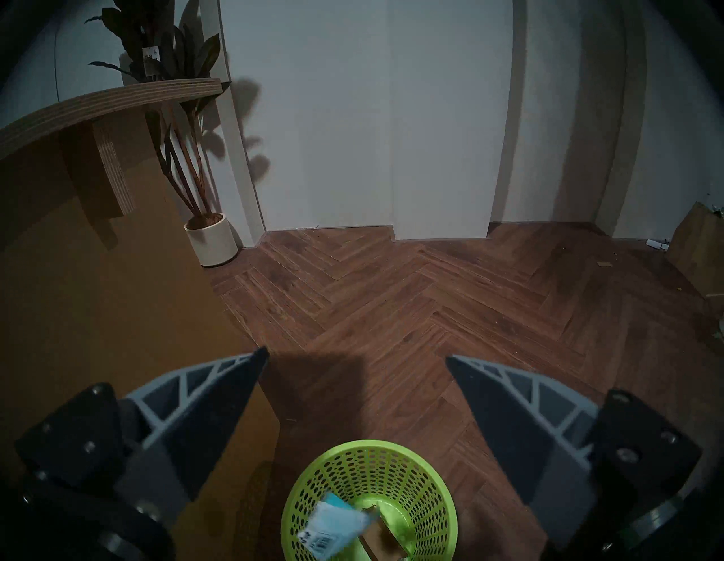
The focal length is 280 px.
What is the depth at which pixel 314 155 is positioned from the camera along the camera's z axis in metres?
1.427

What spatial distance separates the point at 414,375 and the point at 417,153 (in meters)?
0.964

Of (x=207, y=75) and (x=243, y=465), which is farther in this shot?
(x=207, y=75)

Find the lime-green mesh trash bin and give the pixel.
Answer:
(430, 505)

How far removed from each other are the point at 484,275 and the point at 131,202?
1.217m

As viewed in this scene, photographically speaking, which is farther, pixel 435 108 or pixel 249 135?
pixel 249 135

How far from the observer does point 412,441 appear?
2.125ft

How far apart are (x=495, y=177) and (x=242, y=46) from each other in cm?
136.6

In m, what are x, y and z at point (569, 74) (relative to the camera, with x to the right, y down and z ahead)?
(1.059, -1.033, 1.091)

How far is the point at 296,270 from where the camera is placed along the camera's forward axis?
130.5 cm

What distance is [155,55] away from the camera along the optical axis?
0.859 meters

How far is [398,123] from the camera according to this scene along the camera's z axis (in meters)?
1.156

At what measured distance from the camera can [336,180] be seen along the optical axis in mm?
1500

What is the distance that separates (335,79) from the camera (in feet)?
3.962

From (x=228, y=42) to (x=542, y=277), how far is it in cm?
181.3

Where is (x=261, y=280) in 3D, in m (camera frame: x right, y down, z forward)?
(-0.446, 0.000, 1.254)

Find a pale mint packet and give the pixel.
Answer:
[333,524]

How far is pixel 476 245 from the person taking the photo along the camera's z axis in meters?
1.380

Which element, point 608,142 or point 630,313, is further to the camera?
point 608,142
